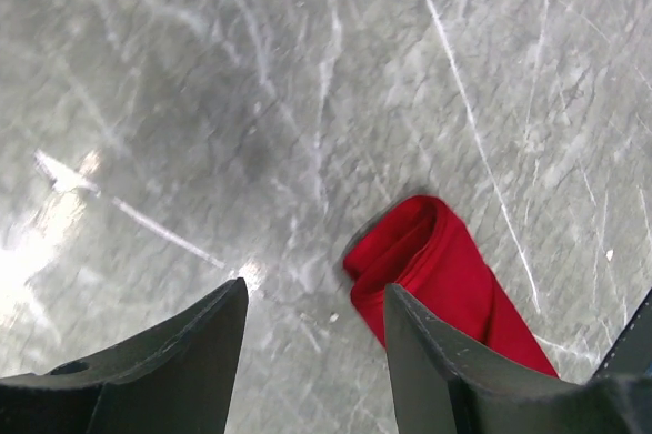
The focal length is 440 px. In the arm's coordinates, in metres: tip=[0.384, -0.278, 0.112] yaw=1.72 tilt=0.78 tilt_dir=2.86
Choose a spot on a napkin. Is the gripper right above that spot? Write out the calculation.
Napkin: pixel (443, 275)
Going straight down, the gripper lands at: (254, 239)
Gap right in the image ≈ 0.112 m
Gap up in the image ≈ -0.026 m
Image right, in the arm's axes = (cos(yaw), sin(yaw)) = (cos(1.72), sin(1.72)) = (-0.149, 0.989)
Image up, in the arm's axes = (-sin(yaw), cos(yaw)) = (-0.989, -0.149)
Move = gap right × image right + gap up × image up = 0.112 × (-0.149, 0.989) + (-0.026) × (-0.989, -0.149) = (0.009, 0.115) m
New position = tip + move = (0.384, -0.278) + (0.009, 0.115) = (0.393, -0.163) m
Length of the move = √(0.009² + 0.115²) = 0.115 m
Lined up (within 0.02 m)? 0.115 ≥ 0.02, so no
